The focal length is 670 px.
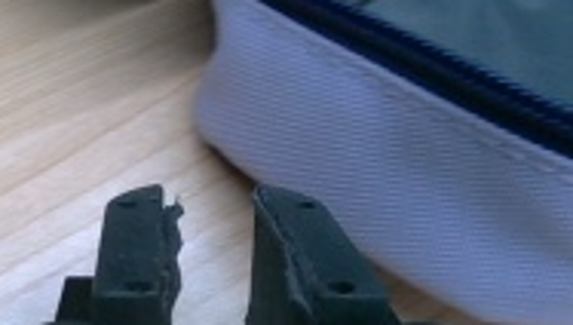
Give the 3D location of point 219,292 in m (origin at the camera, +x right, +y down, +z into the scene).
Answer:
(-0.013, 0.025, 0.128)

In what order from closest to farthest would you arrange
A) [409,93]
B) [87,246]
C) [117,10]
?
[409,93]
[87,246]
[117,10]

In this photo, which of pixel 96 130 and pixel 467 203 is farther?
pixel 96 130

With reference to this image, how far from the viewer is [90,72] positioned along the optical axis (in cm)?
15.7

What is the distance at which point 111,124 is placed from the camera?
149 mm

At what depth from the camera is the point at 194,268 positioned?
5.13 inches

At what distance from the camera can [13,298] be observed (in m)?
0.12

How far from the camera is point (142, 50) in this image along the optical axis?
0.541 feet

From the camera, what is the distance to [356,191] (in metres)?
0.10

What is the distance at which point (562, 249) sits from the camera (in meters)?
0.10

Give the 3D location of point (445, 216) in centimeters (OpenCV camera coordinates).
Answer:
(2.4, 0.9, 11.1)

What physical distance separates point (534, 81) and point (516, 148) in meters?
0.07

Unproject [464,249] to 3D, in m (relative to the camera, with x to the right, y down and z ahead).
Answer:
(0.027, 0.014, 0.111)

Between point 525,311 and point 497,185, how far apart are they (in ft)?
0.08

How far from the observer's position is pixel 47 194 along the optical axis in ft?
0.44

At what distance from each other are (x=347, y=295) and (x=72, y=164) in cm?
8.5

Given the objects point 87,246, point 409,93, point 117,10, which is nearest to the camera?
point 409,93

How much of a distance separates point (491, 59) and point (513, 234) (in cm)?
7.5

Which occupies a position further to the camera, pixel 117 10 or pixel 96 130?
pixel 117 10

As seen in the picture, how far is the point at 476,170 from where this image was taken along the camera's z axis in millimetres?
105

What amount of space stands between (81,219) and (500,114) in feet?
0.26

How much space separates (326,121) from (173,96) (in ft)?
0.17
